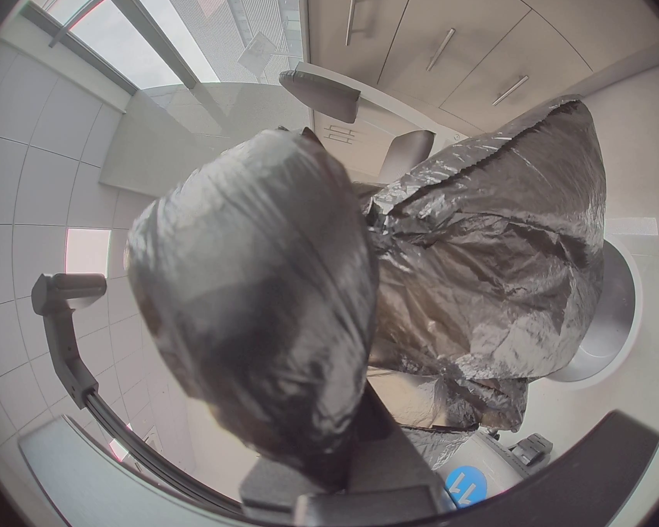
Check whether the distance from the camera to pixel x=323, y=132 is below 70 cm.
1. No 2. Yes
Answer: 1. No
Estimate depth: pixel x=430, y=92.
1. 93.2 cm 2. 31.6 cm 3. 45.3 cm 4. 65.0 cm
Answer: 3. 45.3 cm
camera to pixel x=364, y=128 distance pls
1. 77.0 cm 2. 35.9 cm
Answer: 1. 77.0 cm
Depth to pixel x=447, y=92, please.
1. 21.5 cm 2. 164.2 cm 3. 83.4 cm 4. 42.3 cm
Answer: 4. 42.3 cm
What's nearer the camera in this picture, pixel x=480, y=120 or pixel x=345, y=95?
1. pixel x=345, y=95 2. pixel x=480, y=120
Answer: 1. pixel x=345, y=95
